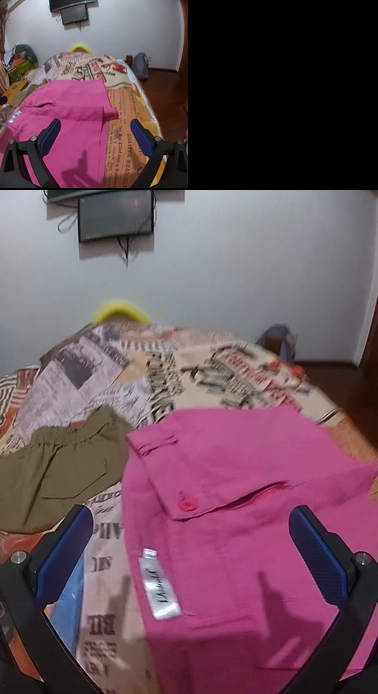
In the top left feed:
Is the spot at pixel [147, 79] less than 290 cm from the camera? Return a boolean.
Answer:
True
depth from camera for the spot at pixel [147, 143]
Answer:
6.0 cm, roughly.
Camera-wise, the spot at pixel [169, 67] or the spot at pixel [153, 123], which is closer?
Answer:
Pretty sure it's the spot at pixel [153, 123].
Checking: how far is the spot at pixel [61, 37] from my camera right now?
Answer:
The camera is 119.9 cm from the spot at pixel [61, 37].
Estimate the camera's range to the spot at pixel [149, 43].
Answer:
I'd estimate 116.1 cm.
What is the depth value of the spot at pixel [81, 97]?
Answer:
Roughly 29.8 cm.
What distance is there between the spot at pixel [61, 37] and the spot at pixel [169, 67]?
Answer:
224.4 cm
